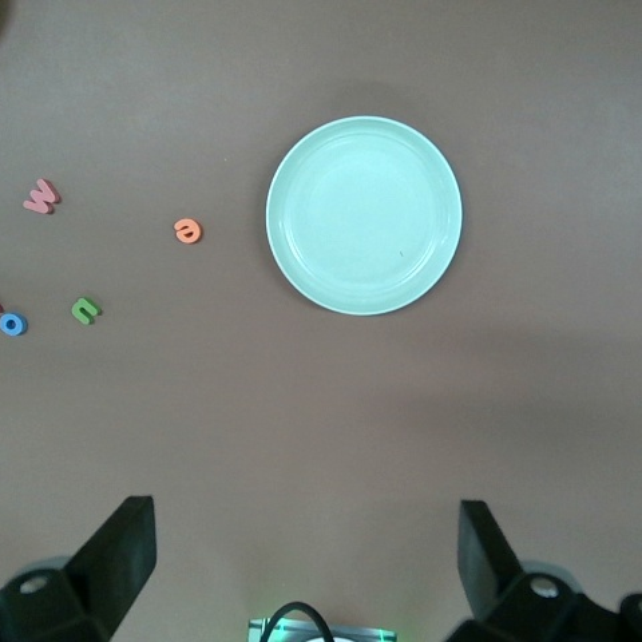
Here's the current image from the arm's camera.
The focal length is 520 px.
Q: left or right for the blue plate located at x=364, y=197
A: Looks like right.
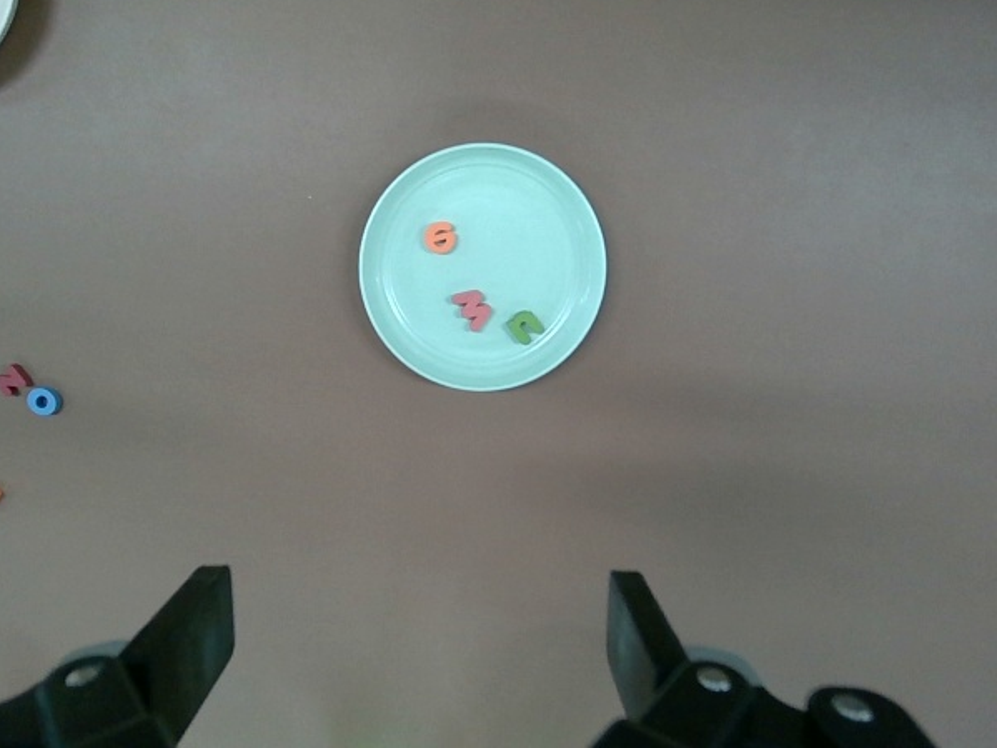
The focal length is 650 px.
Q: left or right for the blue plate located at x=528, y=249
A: Looks like right.
